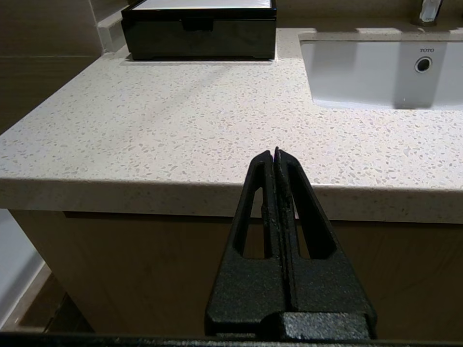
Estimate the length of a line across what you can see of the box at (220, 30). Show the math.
True span ≈ 21.3 cm
Endpoints: (123, 30), (276, 30)
Apparent span = 276 - 123 = 153 px
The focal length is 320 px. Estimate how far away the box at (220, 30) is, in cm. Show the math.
Distance = focal length × true span / apparent span = 320 × 21.3 / 153 = 44.5 cm
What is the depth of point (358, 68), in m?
0.607
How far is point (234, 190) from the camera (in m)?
0.252
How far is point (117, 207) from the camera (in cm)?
27.6
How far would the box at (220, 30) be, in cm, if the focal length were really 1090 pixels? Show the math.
Distance = focal length × true span / apparent span = 1090 × 21.3 / 153 = 151.7 cm
